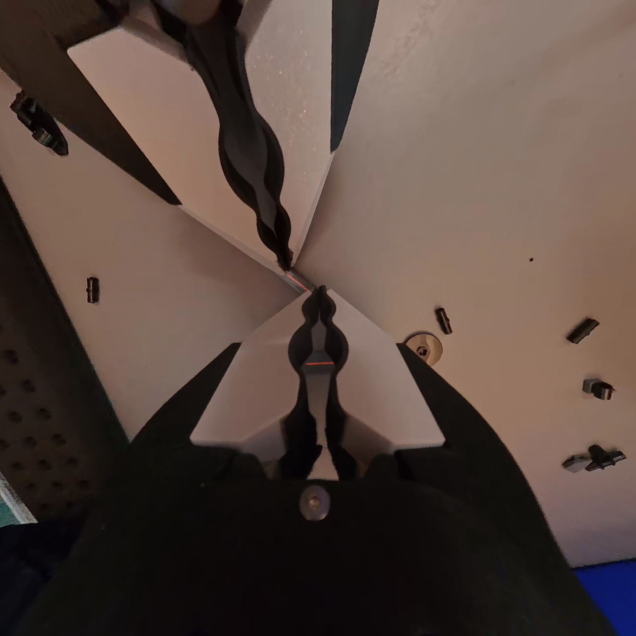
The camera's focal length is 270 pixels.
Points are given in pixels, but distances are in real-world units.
### What's the spatial distance between the spot at pixel (377, 403) and the spot at pixel (578, 61)? A rough figure will do.
About 18 cm

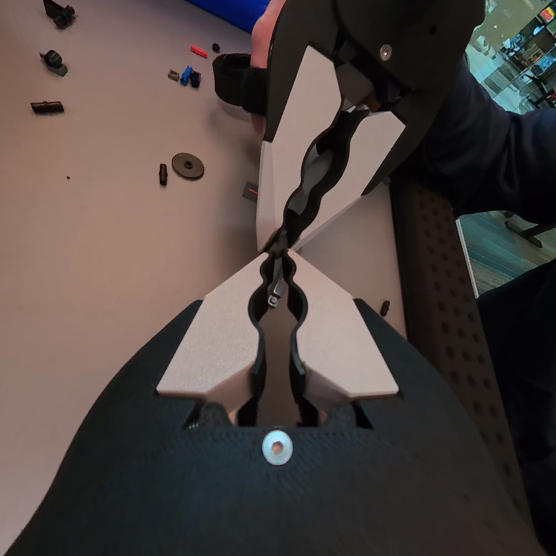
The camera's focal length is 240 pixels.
### What's the spatial distance between the spot at pixel (537, 18) and the spot at pixel (350, 13)? A rough figure will do.
About 596 cm

